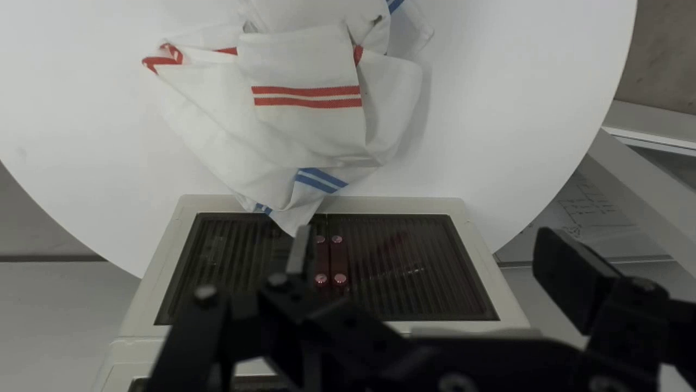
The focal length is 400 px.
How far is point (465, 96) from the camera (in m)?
0.577
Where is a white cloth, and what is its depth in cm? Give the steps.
Position in the image: (281, 169)
Endpoints: (238, 25), (359, 178)
Size in the image = √((359 - 238)² + (178 - 25)²) = 195 px
True size ≈ 25.6 cm
Distance = focal length × true size / size in the image = 400 × 25.6 / 195 = 52.5 cm
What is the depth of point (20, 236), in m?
0.919
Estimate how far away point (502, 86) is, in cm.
57.4
